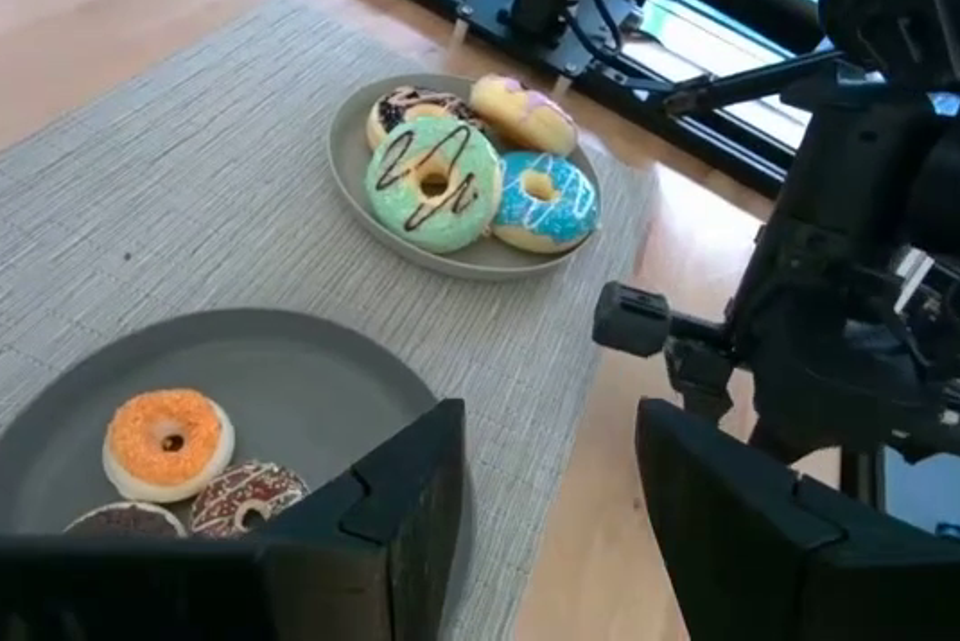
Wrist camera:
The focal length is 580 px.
From the camera's view, to catch the green donut seen at (433, 148) before it topples sideways into the orange donut seen at (171, 437), put the support on its right or left side?
Left.
If x-coordinates increased from the right edge toward the left edge, would the orange donut seen at (171, 437) have a lower x-coordinate than the blue donut seen at (549, 207)?
No.
With a dark bar growing down from the image's top, would the blue donut seen at (549, 207) stay uncovered longer than the orange donut seen at (171, 437)?
No.
